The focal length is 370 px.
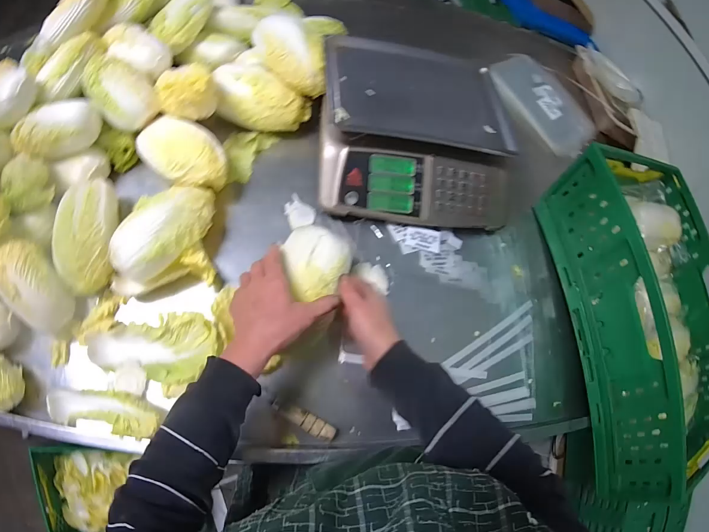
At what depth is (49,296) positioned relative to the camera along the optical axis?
15.58 inches

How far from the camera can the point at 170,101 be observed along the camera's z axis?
480mm

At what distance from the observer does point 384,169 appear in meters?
0.571

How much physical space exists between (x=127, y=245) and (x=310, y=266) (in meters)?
0.254

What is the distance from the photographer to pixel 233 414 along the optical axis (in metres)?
0.322

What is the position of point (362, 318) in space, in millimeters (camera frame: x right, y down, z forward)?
(9, 58, 405)

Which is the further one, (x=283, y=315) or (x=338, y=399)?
(x=338, y=399)

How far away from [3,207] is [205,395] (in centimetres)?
44.8

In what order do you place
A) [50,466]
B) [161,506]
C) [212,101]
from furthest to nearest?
[50,466]
[212,101]
[161,506]

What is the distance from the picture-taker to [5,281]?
1.129 feet

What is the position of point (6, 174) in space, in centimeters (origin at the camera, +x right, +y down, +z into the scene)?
(-53.8, -16.6, 37.4)

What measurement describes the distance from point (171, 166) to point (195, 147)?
47mm

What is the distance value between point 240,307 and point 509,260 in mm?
493

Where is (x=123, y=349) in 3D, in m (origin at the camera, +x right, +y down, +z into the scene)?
(-0.334, 0.119, 0.450)

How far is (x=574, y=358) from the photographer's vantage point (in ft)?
1.996

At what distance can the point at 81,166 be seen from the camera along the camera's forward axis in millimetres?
466

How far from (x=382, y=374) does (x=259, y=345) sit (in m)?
0.140

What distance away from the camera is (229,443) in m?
0.318

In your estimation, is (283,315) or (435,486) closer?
(435,486)

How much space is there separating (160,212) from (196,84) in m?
0.206

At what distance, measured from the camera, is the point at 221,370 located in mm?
334

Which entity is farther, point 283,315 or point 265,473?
point 265,473

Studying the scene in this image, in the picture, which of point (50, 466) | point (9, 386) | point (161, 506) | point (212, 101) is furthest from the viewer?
point (50, 466)
